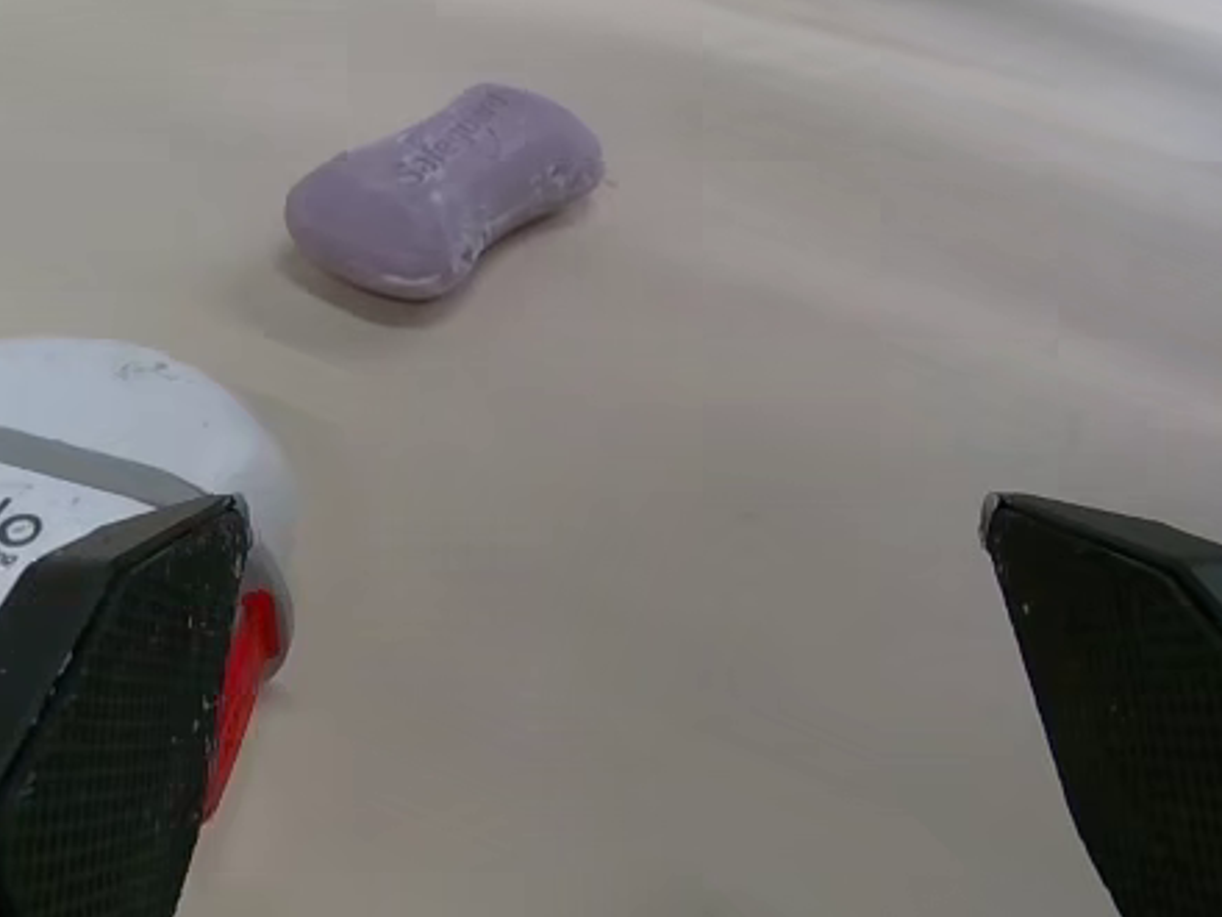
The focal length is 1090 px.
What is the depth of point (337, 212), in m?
0.234
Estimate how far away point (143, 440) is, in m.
0.151
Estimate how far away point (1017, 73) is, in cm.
40.5
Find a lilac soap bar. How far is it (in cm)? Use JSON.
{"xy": [404, 209], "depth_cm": 23.2}
